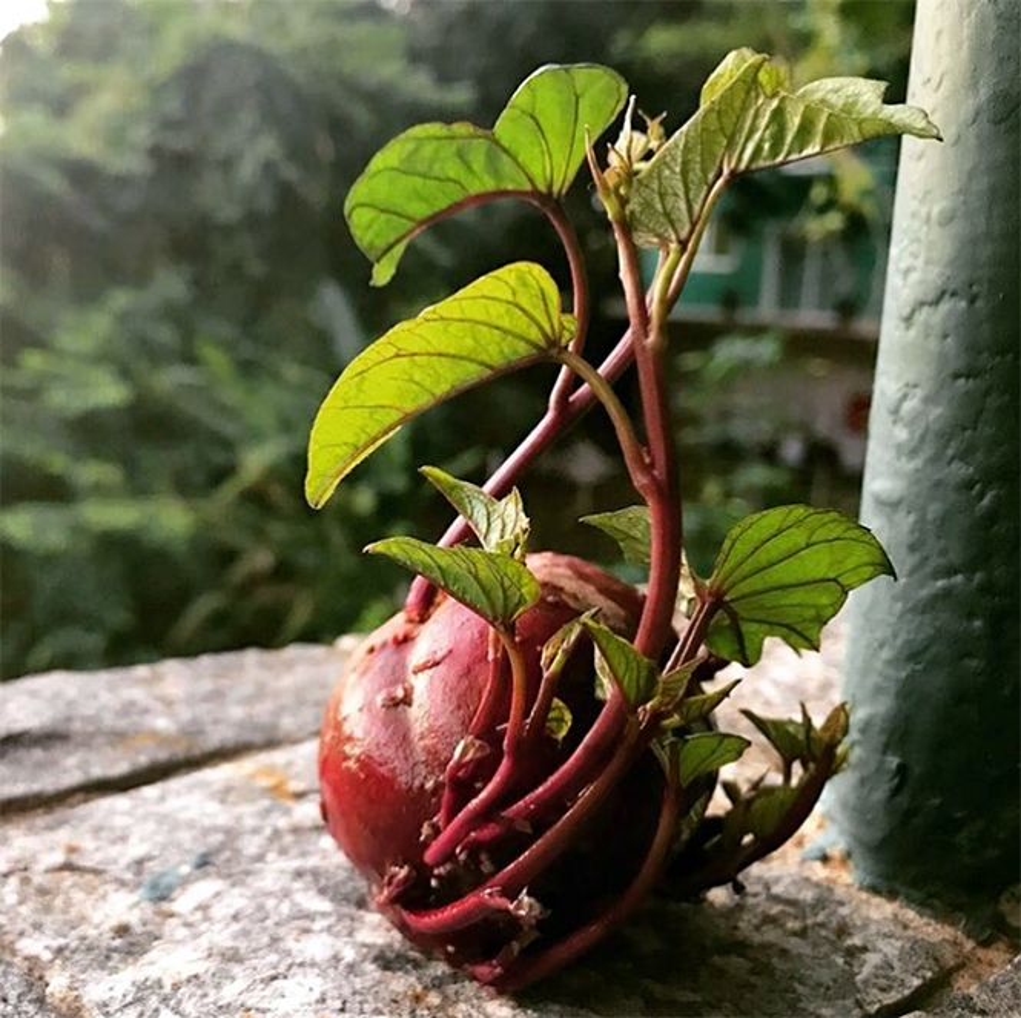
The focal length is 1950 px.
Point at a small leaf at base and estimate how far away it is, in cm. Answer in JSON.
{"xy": [469, 576], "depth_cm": 37.3}
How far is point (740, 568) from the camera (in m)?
0.39
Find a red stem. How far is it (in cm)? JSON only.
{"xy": [657, 447], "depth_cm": 38.6}
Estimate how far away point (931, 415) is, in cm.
45.1
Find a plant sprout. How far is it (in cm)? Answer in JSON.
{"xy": [553, 648], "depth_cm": 38.3}
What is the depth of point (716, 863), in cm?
43.5
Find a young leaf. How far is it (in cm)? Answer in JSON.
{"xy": [754, 138], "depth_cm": 38.1}
